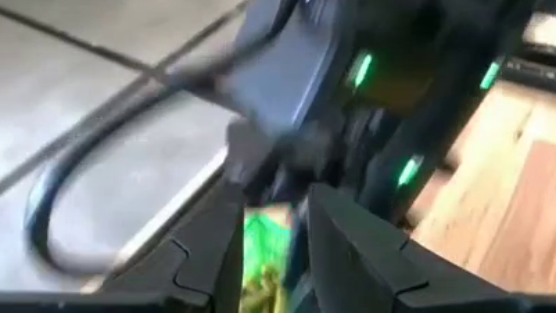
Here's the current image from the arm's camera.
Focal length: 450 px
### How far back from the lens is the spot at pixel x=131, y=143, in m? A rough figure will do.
approx. 1.83 m

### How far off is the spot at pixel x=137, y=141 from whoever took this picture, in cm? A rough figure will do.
approx. 183 cm

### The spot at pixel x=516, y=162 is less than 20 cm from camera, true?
no

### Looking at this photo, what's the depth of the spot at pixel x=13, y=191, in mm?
approx. 1676 mm

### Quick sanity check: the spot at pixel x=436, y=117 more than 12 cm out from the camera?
yes

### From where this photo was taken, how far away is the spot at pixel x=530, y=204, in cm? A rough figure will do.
approx. 45 cm

